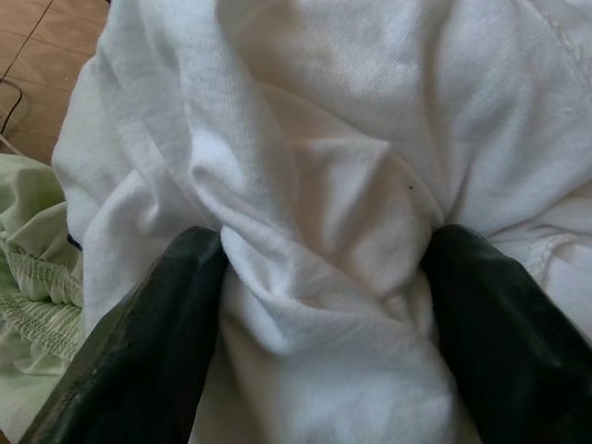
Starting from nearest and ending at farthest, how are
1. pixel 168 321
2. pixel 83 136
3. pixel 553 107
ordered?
pixel 168 321
pixel 553 107
pixel 83 136

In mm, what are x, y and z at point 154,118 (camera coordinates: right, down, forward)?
(-33, -22, 84)

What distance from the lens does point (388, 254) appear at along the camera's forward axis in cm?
7.7

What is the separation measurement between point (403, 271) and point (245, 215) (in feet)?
0.112

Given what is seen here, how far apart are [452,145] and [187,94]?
0.060 metres

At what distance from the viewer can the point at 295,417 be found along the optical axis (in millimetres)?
74

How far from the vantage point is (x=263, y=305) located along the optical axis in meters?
0.071

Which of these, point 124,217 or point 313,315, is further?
point 124,217

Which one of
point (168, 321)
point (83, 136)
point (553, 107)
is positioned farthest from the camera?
point (83, 136)

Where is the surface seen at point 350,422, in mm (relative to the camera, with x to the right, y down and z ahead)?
(10, 39, 70)

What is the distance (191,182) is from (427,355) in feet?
0.196

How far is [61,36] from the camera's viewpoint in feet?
3.171

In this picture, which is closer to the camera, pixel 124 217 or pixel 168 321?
pixel 168 321

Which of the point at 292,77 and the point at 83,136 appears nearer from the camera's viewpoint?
the point at 292,77

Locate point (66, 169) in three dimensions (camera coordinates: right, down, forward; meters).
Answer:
(-0.069, -0.014, 0.111)

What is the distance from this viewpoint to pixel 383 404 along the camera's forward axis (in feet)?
0.225

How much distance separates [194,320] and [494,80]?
0.078 m

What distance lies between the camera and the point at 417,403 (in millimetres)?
67

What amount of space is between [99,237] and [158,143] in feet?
0.102

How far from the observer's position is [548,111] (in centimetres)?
8.2

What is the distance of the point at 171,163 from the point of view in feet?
0.279

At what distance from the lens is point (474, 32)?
0.254 ft

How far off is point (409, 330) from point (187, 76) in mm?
62
